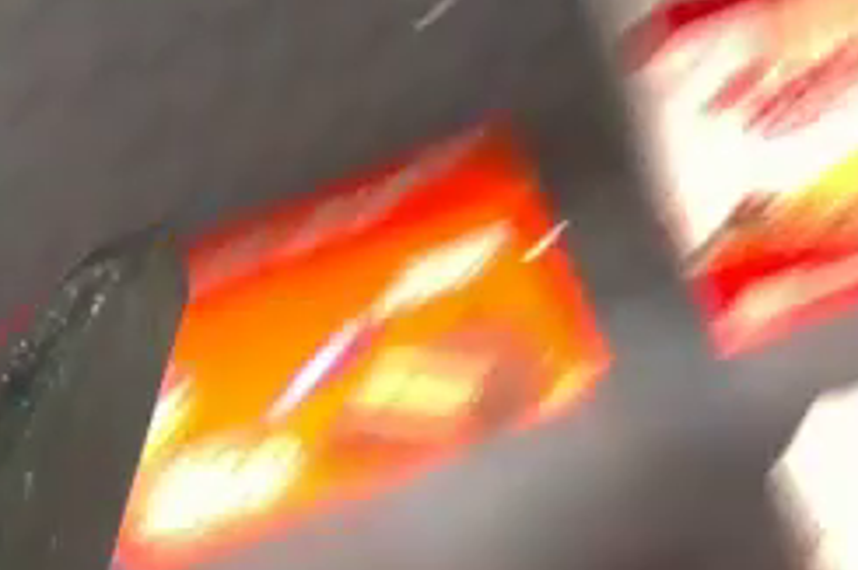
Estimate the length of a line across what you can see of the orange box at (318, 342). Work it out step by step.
Real span ≈ 9.9 cm
Edges: (266, 213), (377, 486)
Span in pixels = √((377 - 266)² + (486 - 213)²) = 295 px
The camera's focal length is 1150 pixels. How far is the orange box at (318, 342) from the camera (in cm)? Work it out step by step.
Depth = focal length × real span / span in pixels = 1150 × 9.9 / 295 = 38.6 cm
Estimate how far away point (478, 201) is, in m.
0.37
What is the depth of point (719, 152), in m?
0.33
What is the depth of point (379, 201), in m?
0.37
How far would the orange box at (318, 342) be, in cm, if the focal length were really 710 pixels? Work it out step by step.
Depth = focal length × real span / span in pixels = 710 × 9.9 / 295 = 23.8 cm
